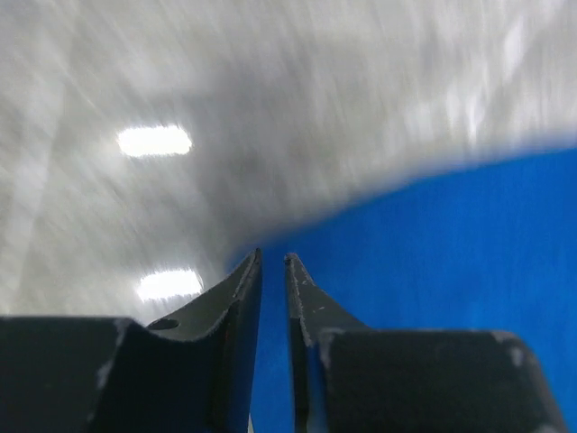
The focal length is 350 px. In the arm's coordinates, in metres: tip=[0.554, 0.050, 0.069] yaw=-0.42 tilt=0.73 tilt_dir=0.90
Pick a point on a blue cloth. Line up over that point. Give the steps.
Blue cloth: at (471, 248)
Going straight down, the gripper lands at: (259, 235)
Error right in the picture ≈ 0.136 m
Error up in the picture ≈ -0.014 m
Picture right, in the arm's axes = (cos(yaw), sin(yaw)) = (cos(-0.42), sin(-0.42)) = (0.913, -0.408)
Picture up, in the arm's axes = (-sin(yaw), cos(yaw)) = (0.408, 0.913)
Move = error right × picture right + error up × picture up = 0.136 × (0.913, -0.408) + (-0.014) × (0.408, 0.913) = (0.118, -0.068) m
Target = tip + move = (0.554, 0.050) + (0.118, -0.068) = (0.672, -0.018) m
Distance to move = √(0.118² + (-0.068)²) = 0.136 m
Lined up before moving (within 0.02 m)? 0.136 ≥ 0.02, so no
